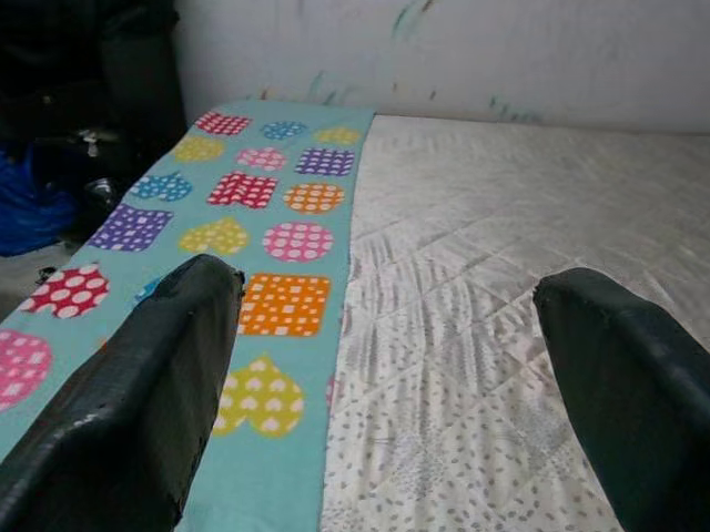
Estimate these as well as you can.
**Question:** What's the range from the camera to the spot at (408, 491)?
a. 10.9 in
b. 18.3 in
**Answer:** b.

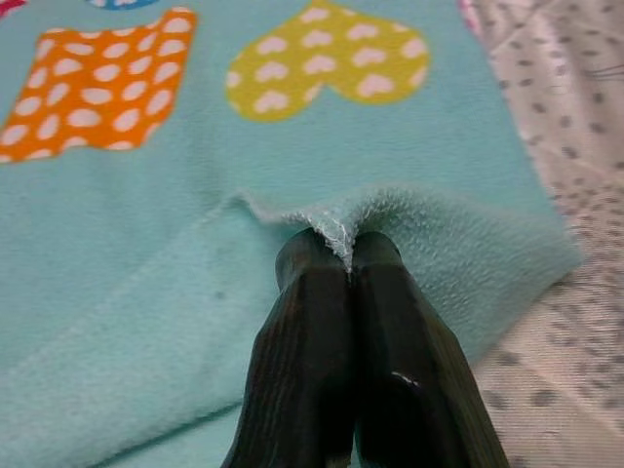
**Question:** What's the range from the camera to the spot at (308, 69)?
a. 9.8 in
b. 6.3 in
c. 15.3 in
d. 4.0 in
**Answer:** a.

